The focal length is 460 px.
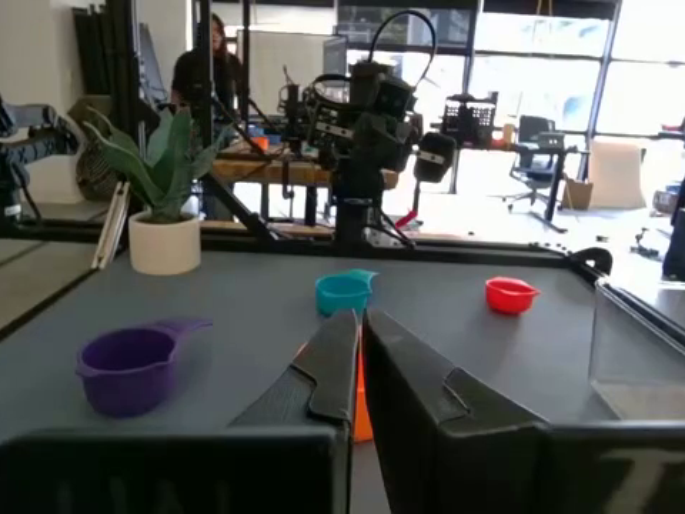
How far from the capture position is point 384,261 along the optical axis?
0.757 meters

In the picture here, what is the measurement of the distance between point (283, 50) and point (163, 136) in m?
3.557

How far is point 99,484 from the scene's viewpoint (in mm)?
34

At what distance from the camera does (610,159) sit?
4.417 meters

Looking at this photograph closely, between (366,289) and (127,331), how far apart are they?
0.271 meters

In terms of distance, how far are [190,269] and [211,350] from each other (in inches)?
9.65

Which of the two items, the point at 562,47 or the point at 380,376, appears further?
the point at 562,47

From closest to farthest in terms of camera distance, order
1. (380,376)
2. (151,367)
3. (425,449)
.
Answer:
(425,449) → (380,376) → (151,367)

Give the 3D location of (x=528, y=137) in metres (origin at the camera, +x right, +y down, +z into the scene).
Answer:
(1.796, -1.152, 4.510)

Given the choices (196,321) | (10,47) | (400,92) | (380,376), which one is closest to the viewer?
(380,376)

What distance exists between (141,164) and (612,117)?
496.0 centimetres

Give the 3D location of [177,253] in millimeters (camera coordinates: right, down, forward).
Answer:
(-234, -5, 646)

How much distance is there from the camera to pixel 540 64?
14.352 ft

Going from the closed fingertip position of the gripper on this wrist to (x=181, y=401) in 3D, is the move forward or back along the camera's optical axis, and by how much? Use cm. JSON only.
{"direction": "forward", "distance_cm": 26.3}

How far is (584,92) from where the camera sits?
4425 mm

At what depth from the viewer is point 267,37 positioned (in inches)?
148.46

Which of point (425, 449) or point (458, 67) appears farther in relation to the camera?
point (458, 67)

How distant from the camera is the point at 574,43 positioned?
14.121ft

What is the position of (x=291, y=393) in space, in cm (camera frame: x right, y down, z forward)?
(-0.7, 2.0, 6.6)

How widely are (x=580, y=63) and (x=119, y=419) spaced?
16.583 ft

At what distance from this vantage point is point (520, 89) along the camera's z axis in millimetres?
4442

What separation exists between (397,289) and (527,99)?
4.459m

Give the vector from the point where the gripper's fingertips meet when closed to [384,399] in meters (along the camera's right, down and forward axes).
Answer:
(0.001, 0.007, -0.027)

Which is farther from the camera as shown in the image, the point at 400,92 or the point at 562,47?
the point at 562,47

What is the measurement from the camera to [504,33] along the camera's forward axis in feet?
14.094

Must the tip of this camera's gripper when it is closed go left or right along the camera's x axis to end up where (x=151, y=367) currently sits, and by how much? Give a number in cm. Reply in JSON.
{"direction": "left", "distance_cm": 15.2}

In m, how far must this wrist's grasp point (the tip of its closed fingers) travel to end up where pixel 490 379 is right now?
0.366
